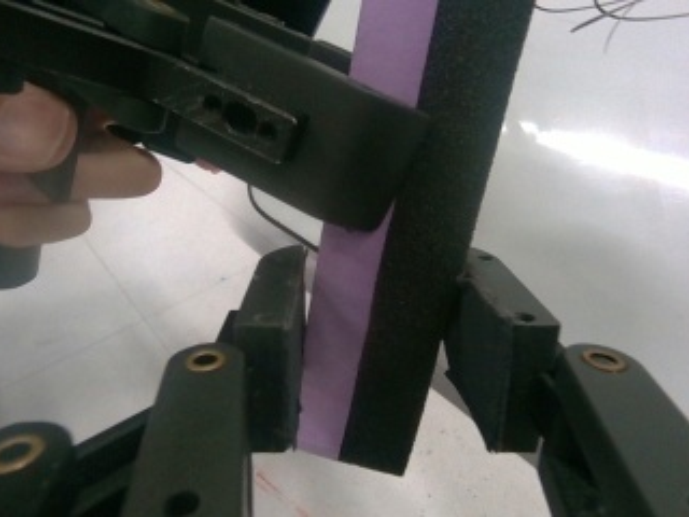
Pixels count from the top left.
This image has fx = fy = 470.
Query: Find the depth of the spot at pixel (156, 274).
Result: Roughly 0.287 m.
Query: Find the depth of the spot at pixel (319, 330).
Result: Roughly 0.085 m.
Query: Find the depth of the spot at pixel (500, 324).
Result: Roughly 0.071 m.
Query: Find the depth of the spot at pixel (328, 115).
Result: Roughly 0.088 m.
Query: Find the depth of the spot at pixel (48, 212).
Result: Roughly 0.149 m.
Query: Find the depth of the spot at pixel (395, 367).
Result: Roughly 0.086 m.
